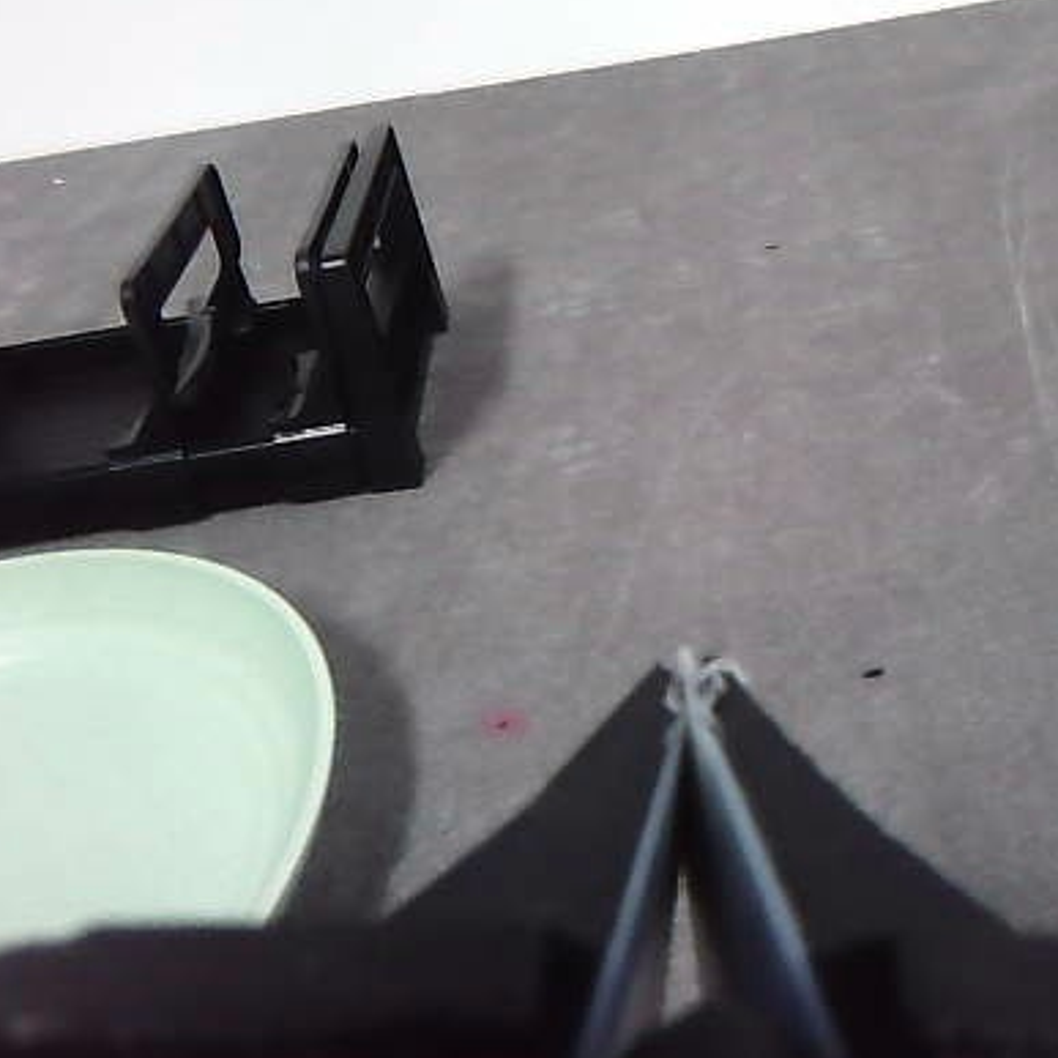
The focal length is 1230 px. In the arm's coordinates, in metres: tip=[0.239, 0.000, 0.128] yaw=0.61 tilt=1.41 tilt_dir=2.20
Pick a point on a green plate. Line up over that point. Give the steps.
Green plate: pixel (36, 758)
Going straight down, the gripper lands: below the picture
Error right in the picture: about -0.180 m
Error up in the picture: about 0.134 m
Picture right, in the arm's axes = (cos(yaw), sin(yaw)) = (cos(0.61), sin(0.61)) = (0.820, 0.573)
Picture up, in the arm's axes = (-sin(yaw), cos(yaw)) = (-0.573, 0.820)
Move = error right * picture right + error up * picture up = -0.180 * (0.820, 0.573) + 0.134 * (-0.573, 0.820) = (-0.224, 0.007) m
New position = tip + move = (0.239, 0.000) + (-0.224, 0.007) = (0.015, 0.007) m
Length of the move = sqrt((-0.224)^2 + 0.007^2) = 0.224 m
Lined up already (within 0.02 m)? 0.224 >= 0.02, so no
